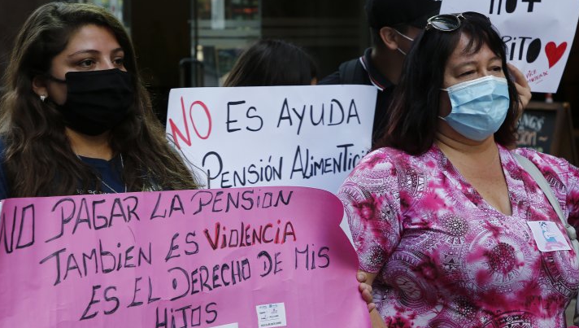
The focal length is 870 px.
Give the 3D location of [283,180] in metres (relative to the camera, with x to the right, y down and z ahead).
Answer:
(-0.02, 0.06, 3.23)

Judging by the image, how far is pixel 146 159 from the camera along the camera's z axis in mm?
2443

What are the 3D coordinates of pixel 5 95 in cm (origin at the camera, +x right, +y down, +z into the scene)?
(-81, -20, 250)

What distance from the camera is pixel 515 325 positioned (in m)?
2.30

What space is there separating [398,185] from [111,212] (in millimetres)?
807

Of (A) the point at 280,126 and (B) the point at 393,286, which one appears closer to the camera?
(B) the point at 393,286

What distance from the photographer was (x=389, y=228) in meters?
2.35

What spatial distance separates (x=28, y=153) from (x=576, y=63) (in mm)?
6136

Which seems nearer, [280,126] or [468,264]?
[468,264]

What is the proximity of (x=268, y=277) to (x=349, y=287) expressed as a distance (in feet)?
0.74

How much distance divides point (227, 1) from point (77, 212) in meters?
7.70

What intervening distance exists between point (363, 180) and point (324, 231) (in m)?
0.23

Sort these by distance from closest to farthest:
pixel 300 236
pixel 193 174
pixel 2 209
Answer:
pixel 2 209, pixel 300 236, pixel 193 174

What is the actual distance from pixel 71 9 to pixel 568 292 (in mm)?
1569

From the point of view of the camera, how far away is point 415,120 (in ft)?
8.23

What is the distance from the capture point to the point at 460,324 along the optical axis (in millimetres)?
2314

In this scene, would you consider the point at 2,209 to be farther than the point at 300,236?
No

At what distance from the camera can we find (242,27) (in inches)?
369

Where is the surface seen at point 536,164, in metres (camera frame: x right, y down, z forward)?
(0.75, 0.00, 2.66)

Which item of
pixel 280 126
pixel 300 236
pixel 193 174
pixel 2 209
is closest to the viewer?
pixel 2 209

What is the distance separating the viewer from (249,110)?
320 centimetres

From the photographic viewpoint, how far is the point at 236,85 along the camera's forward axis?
12.7ft

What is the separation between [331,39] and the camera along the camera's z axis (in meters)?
8.74
